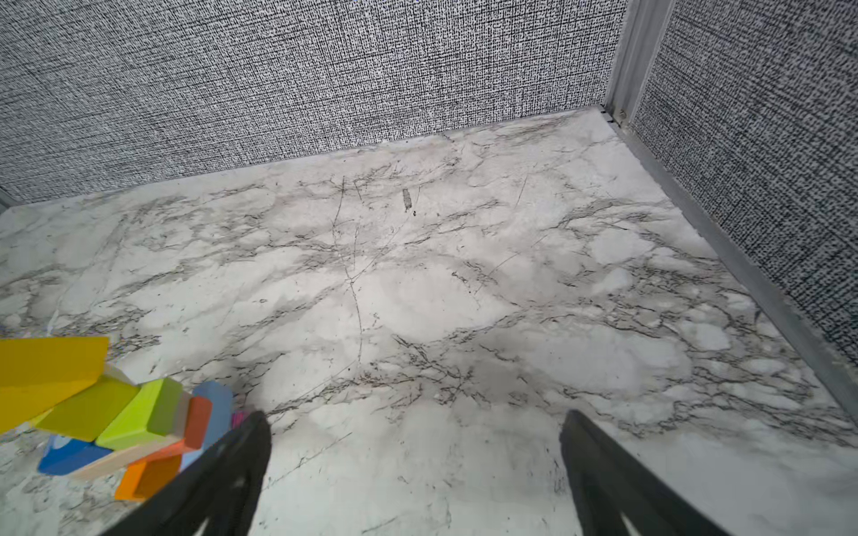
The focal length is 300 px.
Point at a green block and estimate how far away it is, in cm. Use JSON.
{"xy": [144, 421], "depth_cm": 16.8}
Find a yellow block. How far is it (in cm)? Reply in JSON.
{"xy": [82, 416], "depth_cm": 15.9}
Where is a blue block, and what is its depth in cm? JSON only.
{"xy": [69, 453], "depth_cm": 16.7}
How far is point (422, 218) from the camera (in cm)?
36.8
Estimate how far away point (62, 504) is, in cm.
23.5
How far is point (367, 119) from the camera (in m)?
0.516
